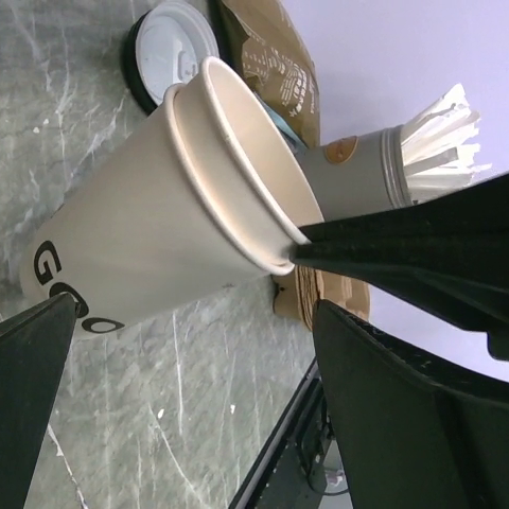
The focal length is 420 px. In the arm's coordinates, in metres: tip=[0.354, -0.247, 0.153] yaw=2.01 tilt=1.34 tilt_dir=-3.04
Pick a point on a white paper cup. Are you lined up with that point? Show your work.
White paper cup: at (146, 241)
Spot straight below the gripper: (100, 315)
Gap right in the image ≈ -0.014 m, ignoring height (the point only appears right of the landing spot because of the viewpoint)
Gap up in the image ≈ 0.022 m
Image right, in the arm's axes = (cos(yaw), sin(yaw)) = (cos(2.01), sin(2.01)) = (-0.425, 0.905)
Image up, in the arm's axes = (-sin(yaw), cos(yaw)) = (-0.905, -0.425)
Move = gap right × image right + gap up × image up = -0.014 × (-0.425, 0.905) + 0.022 × (-0.905, -0.425) = (-0.014, -0.022) m
New position = tip + move = (0.354, -0.247) + (-0.014, -0.022) = (0.340, -0.269) m
Distance to move = √((-0.014)² + (-0.022)²) = 0.026 m
Lined up (within 0.02 m)? 0.026 ≥ 0.02, so no
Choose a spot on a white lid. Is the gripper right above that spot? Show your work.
White lid: at (174, 39)
Spot straight below the gripper: (100, 315)
Gap right in the image ≈ 0.096 m
Gap up in the image ≈ 0.250 m
Image right, in the arm's axes = (cos(yaw), sin(yaw)) = (cos(2.01), sin(2.01)) = (-0.425, 0.905)
Image up, in the arm's axes = (-sin(yaw), cos(yaw)) = (-0.905, -0.425)
Move = gap right × image right + gap up × image up = 0.096 × (-0.425, 0.905) + 0.250 × (-0.905, -0.425) = (-0.267, -0.019) m
New position = tip + move = (0.354, -0.247) + (-0.267, -0.019) = (0.087, -0.266) m
Distance to move = √((-0.267)² + (-0.019)²) = 0.268 m
Lined up (within 0.02 m)? 0.268 ≥ 0.02, so no
